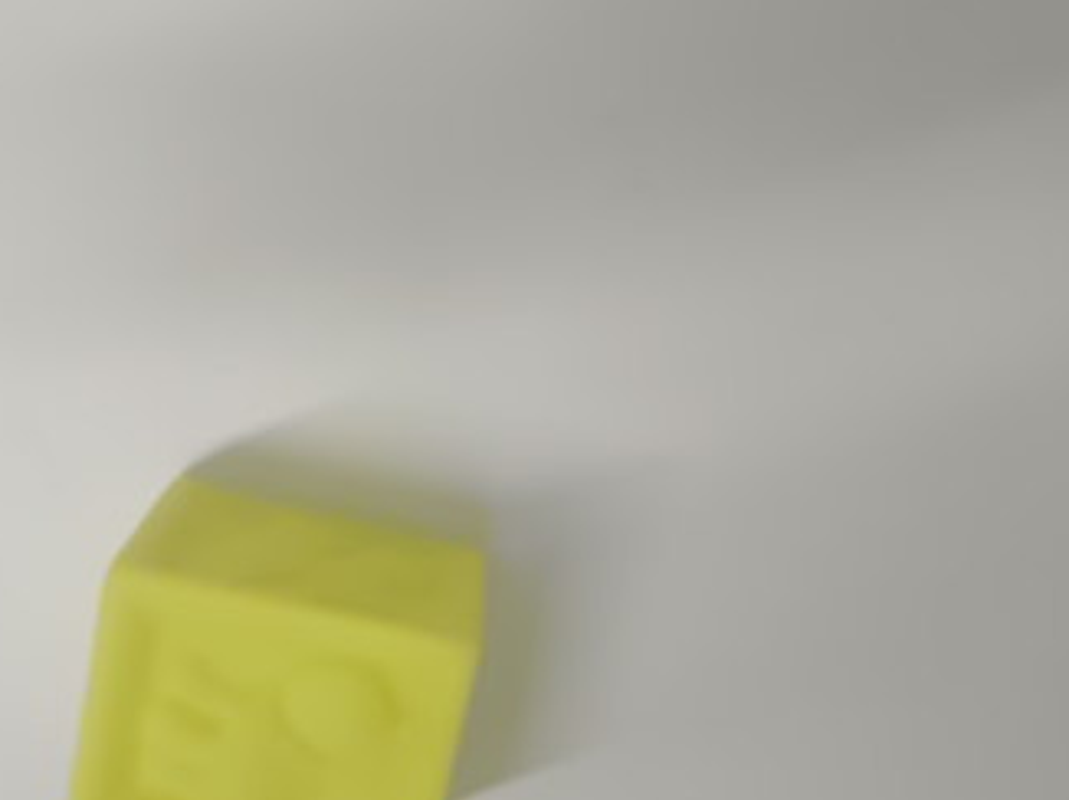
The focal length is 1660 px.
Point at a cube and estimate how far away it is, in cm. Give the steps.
Position in the image: (286, 650)
Endpoints: (89, 686), (454, 753)
Span in the image = sqrt((454 - 89)**2 + (753 - 686)**2) = 371 px
True span ~ 5.3 cm
Distance from the camera = focal length * true span / span in the image = 1660 * 5.3 / 371 = 23.7 cm
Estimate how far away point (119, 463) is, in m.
0.280
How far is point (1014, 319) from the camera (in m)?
0.276
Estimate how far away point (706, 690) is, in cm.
29.2
